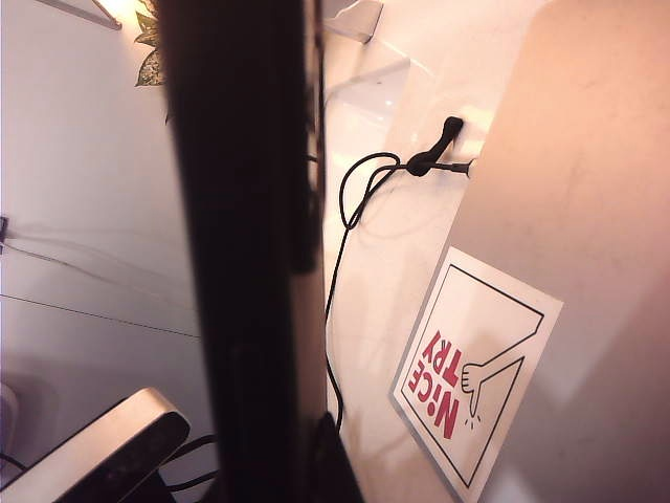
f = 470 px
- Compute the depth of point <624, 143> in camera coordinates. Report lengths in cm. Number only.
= 16.7
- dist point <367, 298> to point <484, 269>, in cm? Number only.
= 18.7
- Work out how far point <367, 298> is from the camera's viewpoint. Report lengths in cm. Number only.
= 40.3
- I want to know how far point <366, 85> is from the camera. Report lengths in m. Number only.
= 0.612
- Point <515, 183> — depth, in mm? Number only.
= 220
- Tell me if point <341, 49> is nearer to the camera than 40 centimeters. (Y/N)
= N
